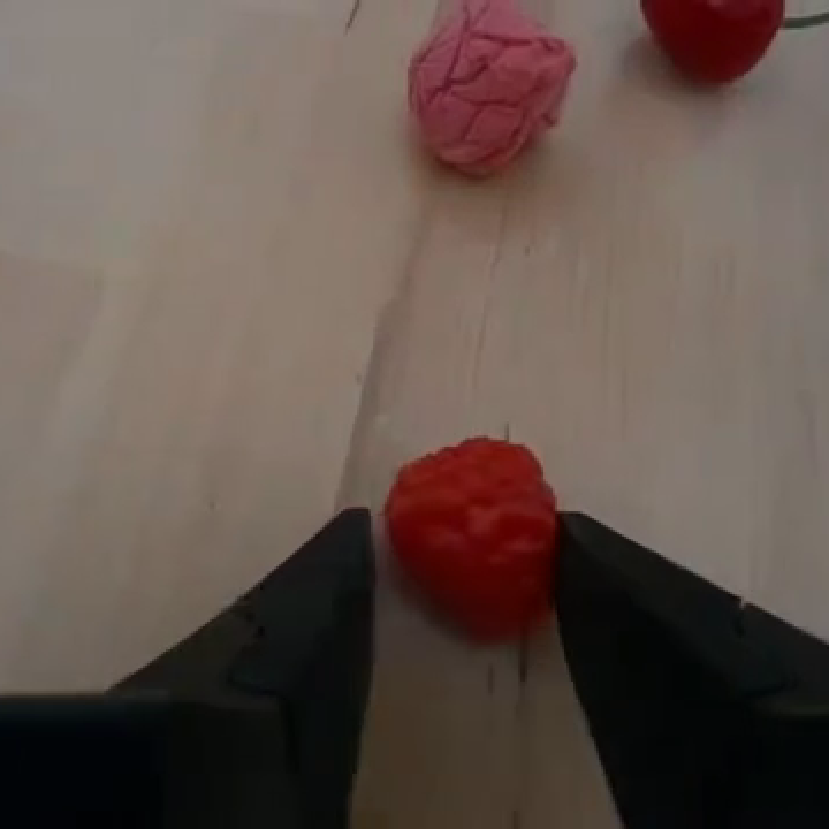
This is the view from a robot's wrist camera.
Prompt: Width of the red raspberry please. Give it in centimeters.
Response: 2.3 cm

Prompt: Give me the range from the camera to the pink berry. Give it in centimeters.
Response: 12.4 cm

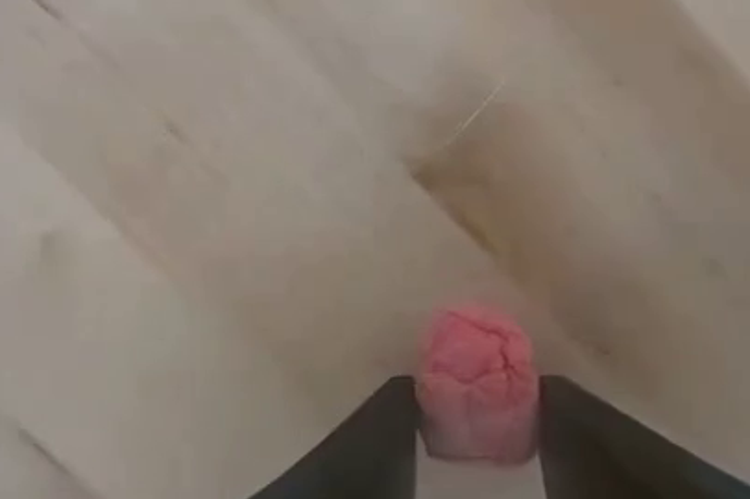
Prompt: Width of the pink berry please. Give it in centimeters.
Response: 2.0 cm

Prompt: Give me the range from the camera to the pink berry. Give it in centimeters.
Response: 9.8 cm

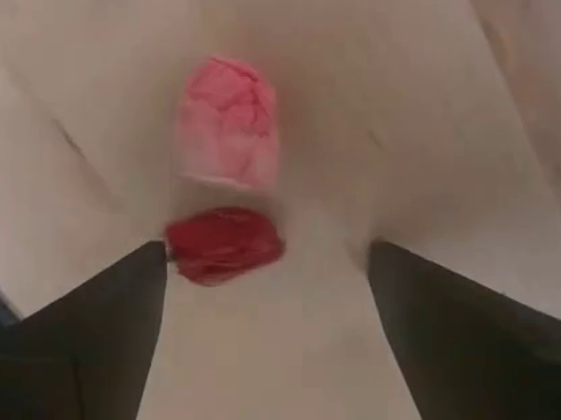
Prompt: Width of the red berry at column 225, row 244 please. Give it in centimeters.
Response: 1.8 cm

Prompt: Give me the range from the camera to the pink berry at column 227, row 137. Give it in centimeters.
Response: 9.4 cm

